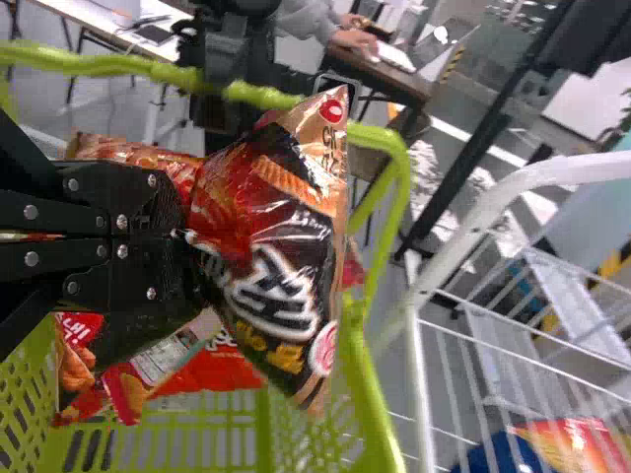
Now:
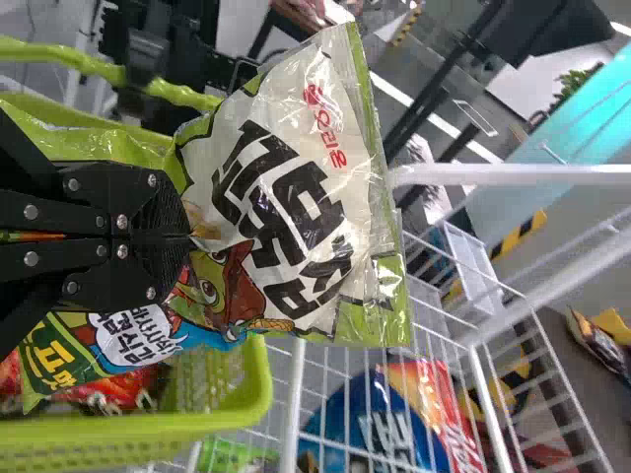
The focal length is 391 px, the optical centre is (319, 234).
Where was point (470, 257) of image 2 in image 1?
[564, 290]
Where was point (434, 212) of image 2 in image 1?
[508, 243]
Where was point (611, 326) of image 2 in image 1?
out of view
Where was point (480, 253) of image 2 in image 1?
[575, 285]
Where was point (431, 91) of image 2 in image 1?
[493, 116]
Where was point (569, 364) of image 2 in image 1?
out of view
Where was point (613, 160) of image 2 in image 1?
out of view
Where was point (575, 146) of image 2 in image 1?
out of view
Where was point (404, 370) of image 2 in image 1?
[550, 430]
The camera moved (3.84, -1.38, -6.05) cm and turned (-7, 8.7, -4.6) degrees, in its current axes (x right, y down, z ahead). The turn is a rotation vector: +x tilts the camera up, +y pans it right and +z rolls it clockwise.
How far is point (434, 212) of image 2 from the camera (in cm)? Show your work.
In image 1: (508, 243)
Lens distortion: small
Without the rotation = (508, 243) rotated by (7, -8.7, 4.6) degrees = (440, 208)
Shift in x = 440 - 434 = 6 px, too small to triangulate
Depth ≈ 318.4 cm
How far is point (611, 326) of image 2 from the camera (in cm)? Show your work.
In image 1: out of view, so can't triangulate
Depth ≈ 133.3 cm
